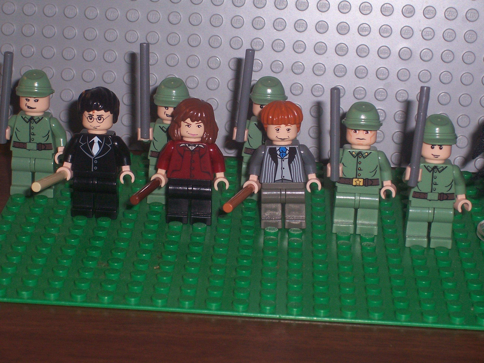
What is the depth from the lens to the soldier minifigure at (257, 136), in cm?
49.6
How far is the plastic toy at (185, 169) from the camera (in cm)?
47.7
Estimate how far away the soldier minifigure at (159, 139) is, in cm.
49.0
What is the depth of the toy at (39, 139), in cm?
49.0
